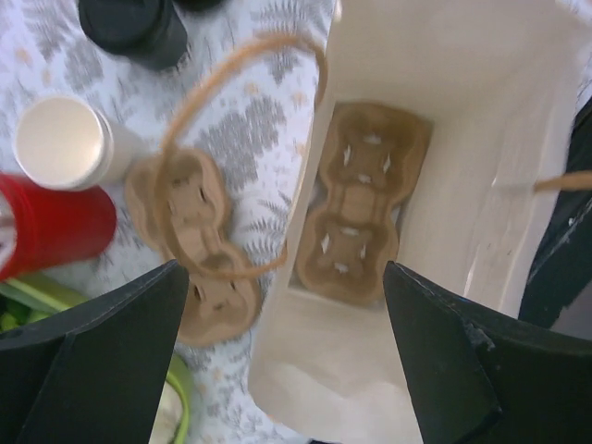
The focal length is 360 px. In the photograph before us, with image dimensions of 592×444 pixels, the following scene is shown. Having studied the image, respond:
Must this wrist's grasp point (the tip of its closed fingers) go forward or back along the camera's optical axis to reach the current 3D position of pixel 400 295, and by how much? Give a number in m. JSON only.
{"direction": "back", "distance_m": 0.022}

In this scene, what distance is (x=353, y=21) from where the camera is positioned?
214 mm

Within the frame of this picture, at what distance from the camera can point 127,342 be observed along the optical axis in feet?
0.311

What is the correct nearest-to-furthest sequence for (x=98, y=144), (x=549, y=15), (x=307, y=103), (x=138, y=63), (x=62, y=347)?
(x=62, y=347) → (x=549, y=15) → (x=98, y=144) → (x=138, y=63) → (x=307, y=103)

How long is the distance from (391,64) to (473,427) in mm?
256

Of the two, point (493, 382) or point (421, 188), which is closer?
point (493, 382)

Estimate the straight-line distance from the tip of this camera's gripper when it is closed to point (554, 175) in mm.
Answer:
134

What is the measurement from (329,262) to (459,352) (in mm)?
354

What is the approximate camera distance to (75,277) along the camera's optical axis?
47.2cm

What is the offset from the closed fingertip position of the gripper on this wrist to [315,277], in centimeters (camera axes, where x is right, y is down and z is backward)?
(3.2, 4.0, -25.8)

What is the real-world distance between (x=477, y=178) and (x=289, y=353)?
17.1 cm

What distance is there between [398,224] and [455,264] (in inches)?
6.20

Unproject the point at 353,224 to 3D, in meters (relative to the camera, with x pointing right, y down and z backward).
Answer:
(0.072, -0.001, -0.404)

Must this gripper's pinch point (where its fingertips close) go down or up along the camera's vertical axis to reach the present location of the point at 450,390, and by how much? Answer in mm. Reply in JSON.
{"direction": "down", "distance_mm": 23}

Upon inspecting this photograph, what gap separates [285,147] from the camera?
0.438 metres

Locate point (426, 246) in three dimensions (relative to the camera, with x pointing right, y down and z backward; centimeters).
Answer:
(12.0, 1.8, -31.3)

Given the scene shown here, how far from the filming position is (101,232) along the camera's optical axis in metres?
0.431

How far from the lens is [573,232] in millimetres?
414

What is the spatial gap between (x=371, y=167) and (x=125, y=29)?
289 millimetres

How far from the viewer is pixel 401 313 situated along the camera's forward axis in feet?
0.414

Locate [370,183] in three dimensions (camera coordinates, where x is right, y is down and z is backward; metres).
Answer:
(0.095, -0.048, -0.422)

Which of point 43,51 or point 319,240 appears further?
point 43,51

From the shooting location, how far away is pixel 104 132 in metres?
0.332

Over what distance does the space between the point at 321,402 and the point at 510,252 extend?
0.425 feet

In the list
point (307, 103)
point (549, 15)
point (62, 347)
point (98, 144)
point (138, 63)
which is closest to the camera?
point (62, 347)

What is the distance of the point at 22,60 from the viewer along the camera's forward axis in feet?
1.518
